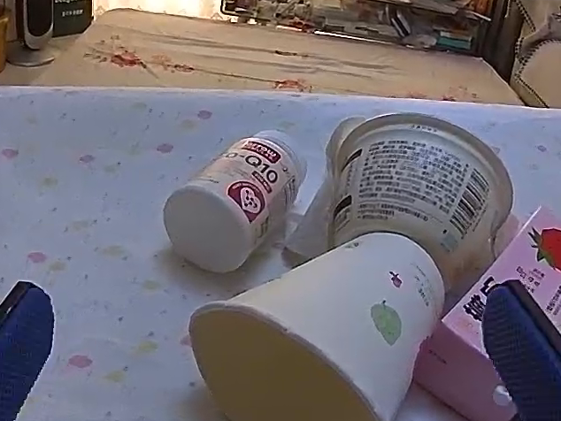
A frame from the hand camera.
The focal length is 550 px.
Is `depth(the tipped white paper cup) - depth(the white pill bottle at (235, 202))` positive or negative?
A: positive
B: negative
B

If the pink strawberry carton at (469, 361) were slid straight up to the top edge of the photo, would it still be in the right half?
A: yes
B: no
A

